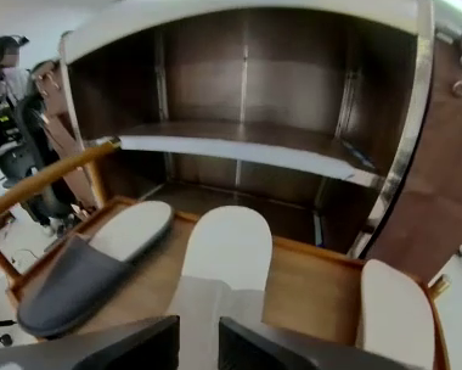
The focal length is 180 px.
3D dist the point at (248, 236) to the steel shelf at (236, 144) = 0.183m.
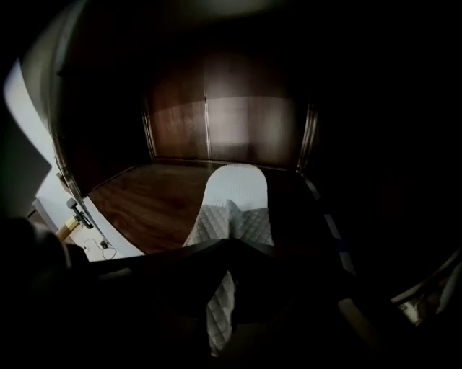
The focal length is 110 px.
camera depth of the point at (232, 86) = 0.291m.
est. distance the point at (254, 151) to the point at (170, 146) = 0.388m.
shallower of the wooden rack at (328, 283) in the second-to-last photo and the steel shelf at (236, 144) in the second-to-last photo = The wooden rack.
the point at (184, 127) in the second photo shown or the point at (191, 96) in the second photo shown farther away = The point at (184, 127) in the second photo shown.
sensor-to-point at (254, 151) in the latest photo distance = 0.374m.
